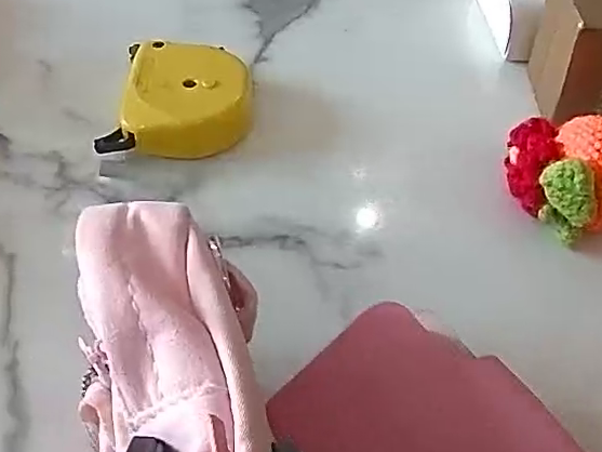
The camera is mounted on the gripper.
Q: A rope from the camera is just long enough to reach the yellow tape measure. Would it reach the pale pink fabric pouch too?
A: yes
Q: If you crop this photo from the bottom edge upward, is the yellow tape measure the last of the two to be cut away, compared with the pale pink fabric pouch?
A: yes
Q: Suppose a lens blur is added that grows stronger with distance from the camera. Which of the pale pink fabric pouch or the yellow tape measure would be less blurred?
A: the pale pink fabric pouch
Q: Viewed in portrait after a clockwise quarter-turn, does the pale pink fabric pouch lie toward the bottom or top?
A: top
